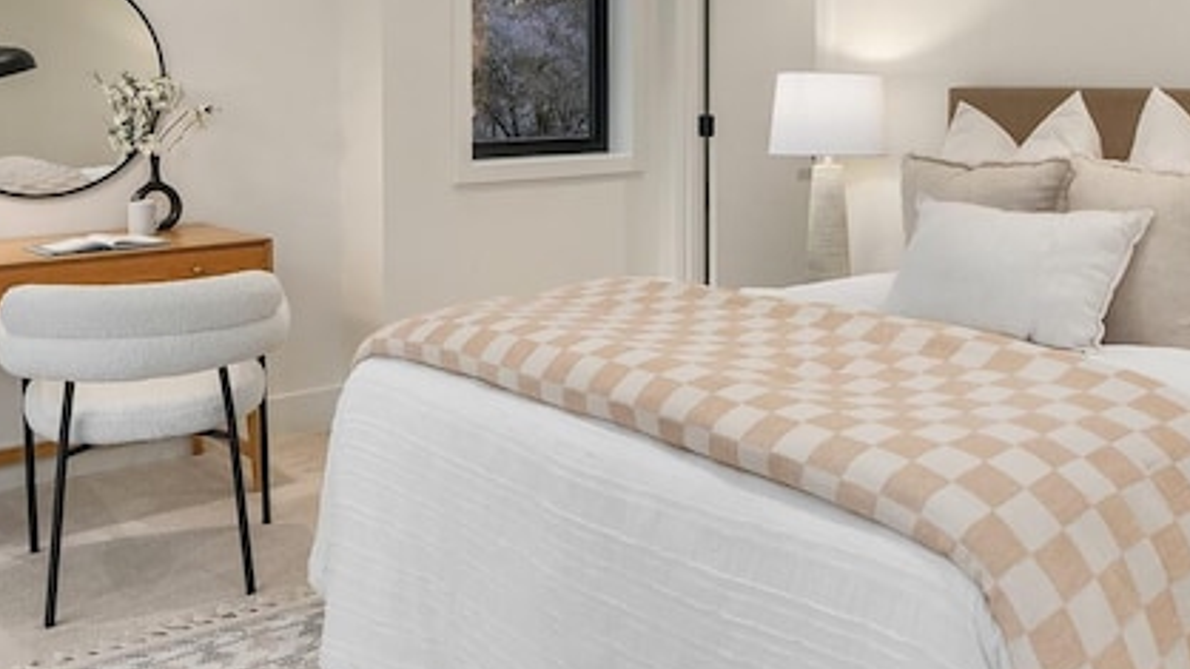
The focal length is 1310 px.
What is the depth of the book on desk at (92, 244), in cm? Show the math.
Opposite edges: (34, 249), (166, 238)
Actual size ≈ 36.7 cm
Size in pixels = √((166 - 34)² + (249 - 238)²) = 132 px
Distance = focal length · actual size / size in pixels = 1310 · 36.7 / 132 = 364.2 cm
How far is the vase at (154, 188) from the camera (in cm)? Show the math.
Opposite edges: (148, 155), (181, 220)
Actual size ≈ 21.8 cm
Size in pixels = √((181 - 148)² + (220 - 155)²) = 73 px
Distance = focal length · actual size / size in pixels = 1310 · 21.8 / 73 = 391.2 cm
